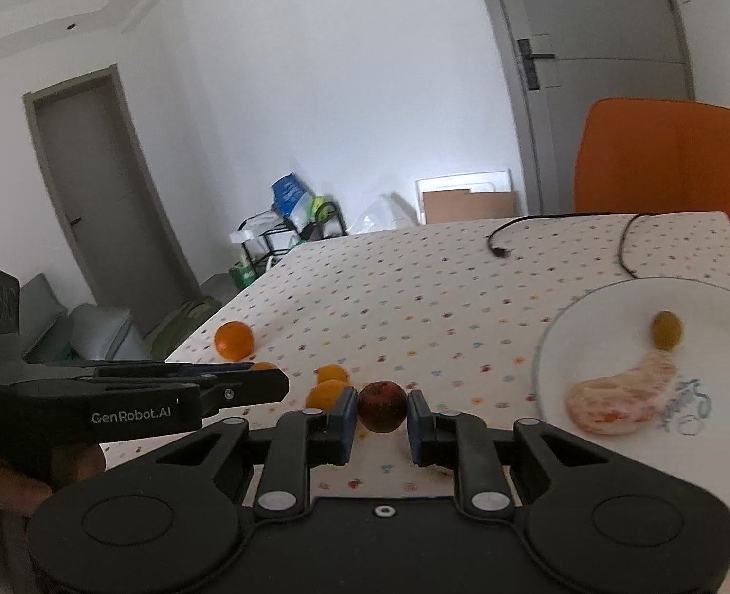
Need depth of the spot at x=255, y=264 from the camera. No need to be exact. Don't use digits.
two hundred twenty-two centimetres
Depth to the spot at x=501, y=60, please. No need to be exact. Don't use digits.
one hundred twenty-two centimetres
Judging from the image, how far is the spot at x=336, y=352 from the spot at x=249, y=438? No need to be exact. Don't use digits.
twenty-four centimetres
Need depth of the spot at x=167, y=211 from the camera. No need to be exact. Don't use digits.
two hundred fifty centimetres
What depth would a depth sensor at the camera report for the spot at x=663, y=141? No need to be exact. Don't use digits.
forty-five centimetres
